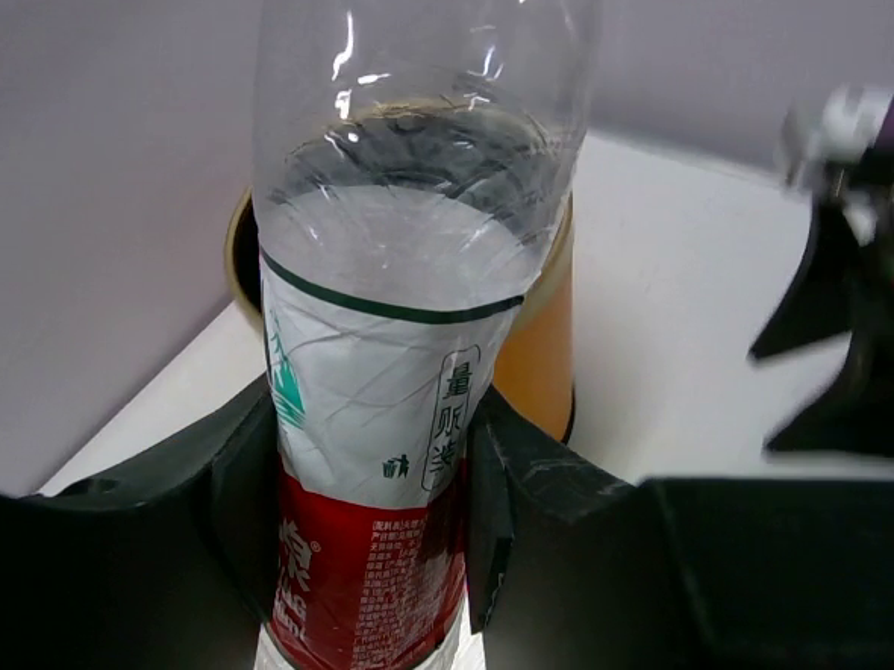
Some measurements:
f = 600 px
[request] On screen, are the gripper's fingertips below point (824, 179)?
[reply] Yes.
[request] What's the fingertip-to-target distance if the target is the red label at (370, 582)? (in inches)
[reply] 1.9 inches, roughly.
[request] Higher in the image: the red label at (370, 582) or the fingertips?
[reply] The fingertips are higher in the image.
